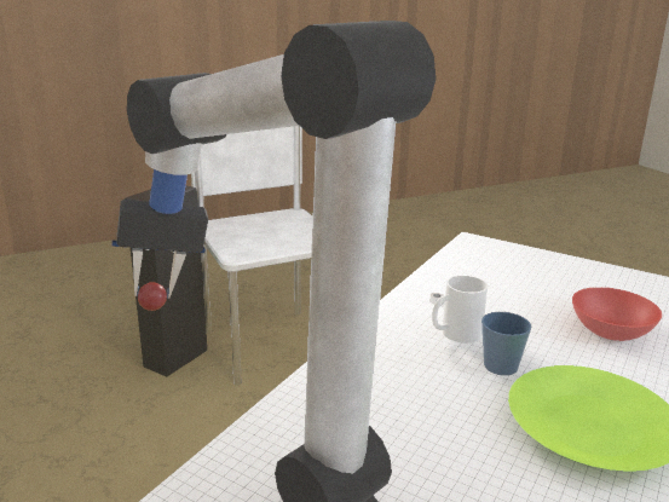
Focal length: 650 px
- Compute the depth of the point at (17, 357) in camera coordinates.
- 2.38m
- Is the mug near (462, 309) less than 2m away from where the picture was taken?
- yes
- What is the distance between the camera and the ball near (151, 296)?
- 0.91m
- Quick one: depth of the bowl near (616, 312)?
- 1.24m
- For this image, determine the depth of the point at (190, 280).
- 2.27m
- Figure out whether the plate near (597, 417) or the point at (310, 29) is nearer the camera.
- the point at (310, 29)
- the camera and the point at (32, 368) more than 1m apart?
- yes
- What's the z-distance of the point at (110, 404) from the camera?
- 2.14m
